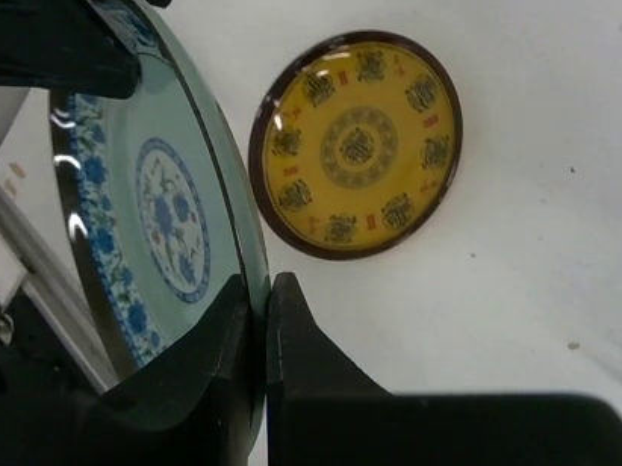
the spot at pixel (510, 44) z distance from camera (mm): 353
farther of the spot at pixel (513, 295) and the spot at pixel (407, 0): spot at pixel (407, 0)
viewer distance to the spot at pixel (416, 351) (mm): 358
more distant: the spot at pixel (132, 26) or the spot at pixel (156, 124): spot at pixel (156, 124)
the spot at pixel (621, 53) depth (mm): 323
